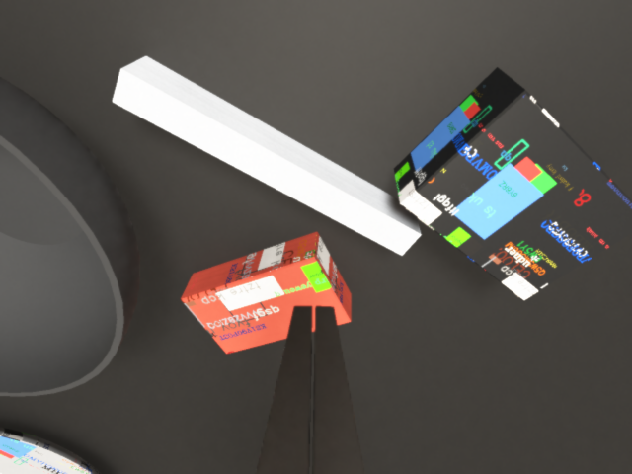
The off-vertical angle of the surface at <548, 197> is 90°.
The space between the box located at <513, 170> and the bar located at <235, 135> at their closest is 9 millimeters.
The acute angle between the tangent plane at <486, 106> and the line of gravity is 0°.
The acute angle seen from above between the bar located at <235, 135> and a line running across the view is 30°.
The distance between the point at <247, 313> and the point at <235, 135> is 101 millimeters.
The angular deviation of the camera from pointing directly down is 35°.
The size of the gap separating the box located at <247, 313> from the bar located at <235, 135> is 24 millimeters.
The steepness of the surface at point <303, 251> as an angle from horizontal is 90°.
